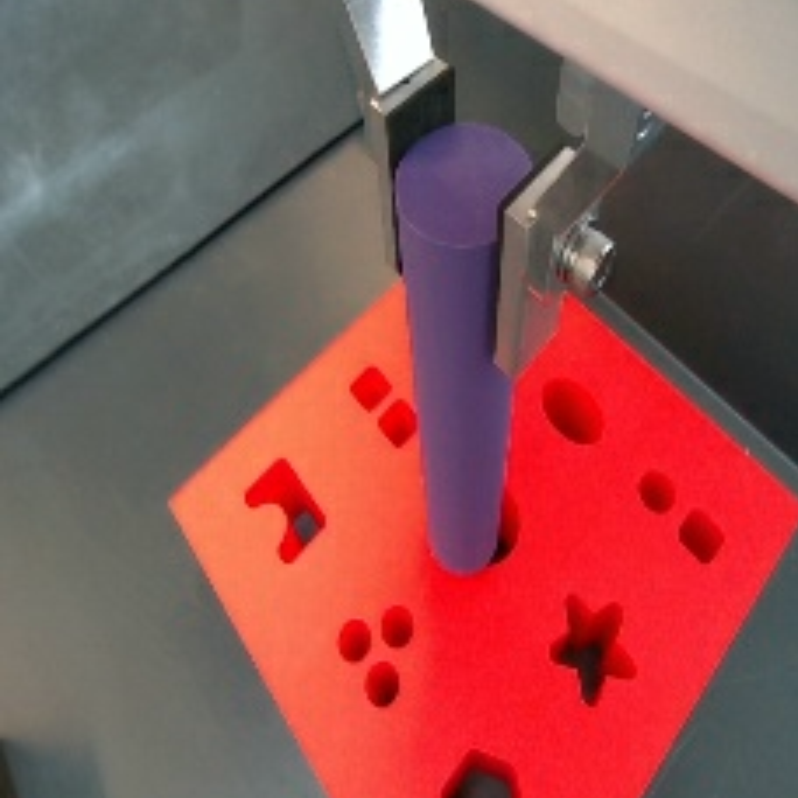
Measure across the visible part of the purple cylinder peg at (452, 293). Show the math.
Real size ~ 14.7 cm
Edge pixels: (432, 549), (467, 123)
Size in the image = sqrt((467 - 432)**2 + (549 - 123)**2) = 427 px
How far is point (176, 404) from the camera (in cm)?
36.4
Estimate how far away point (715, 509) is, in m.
0.264
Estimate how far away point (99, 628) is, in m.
0.304
